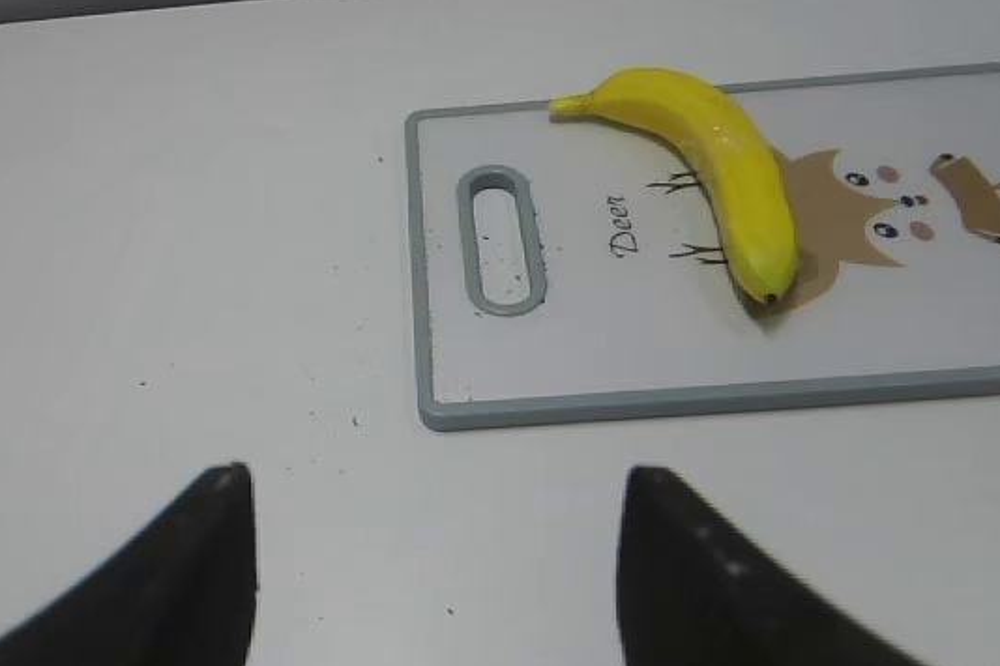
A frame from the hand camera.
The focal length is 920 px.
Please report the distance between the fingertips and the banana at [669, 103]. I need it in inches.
16.7 inches.

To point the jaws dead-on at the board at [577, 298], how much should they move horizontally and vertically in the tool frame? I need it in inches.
2.9 inches to the right, 3.5 inches down.

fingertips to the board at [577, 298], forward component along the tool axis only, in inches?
12.6 inches.

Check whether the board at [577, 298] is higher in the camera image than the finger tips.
Yes.

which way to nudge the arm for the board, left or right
Right.

